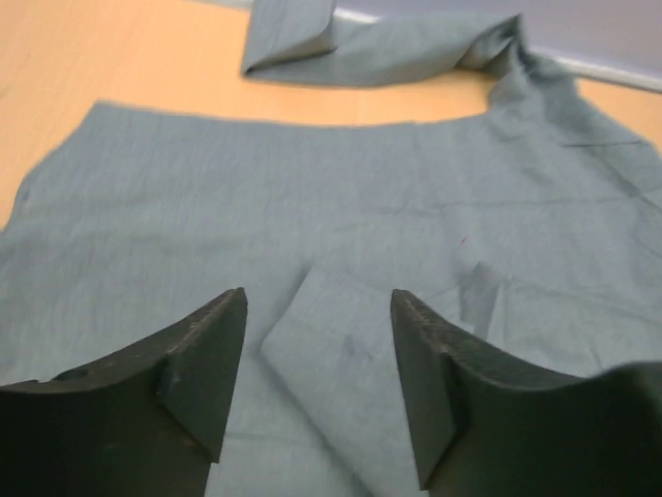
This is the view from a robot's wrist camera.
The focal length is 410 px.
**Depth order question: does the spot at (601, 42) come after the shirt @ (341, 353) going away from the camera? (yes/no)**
yes

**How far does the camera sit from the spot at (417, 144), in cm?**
approximately 36.2 cm

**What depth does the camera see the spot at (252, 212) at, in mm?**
approximately 302 mm

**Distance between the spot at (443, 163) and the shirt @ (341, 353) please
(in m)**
approximately 0.193 m

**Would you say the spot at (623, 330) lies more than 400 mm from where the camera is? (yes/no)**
no

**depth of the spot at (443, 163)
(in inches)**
approximately 14.0 in

